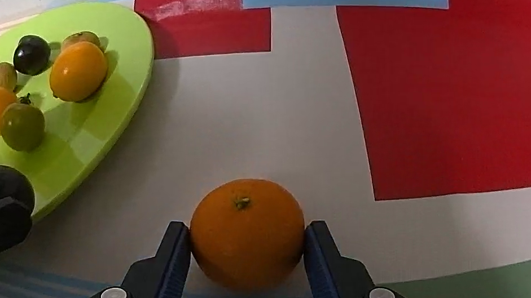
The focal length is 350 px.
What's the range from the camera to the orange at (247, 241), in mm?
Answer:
Roughly 104 millimetres from the viewpoint.
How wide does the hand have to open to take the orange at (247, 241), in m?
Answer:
Something like 0.038 metres.
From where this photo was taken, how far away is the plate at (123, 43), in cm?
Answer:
Estimated at 20.7 centimetres.
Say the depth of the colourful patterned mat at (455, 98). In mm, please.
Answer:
I'd say 170 millimetres.
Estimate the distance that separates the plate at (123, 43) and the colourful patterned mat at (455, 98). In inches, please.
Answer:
It comes to 8.0 inches.
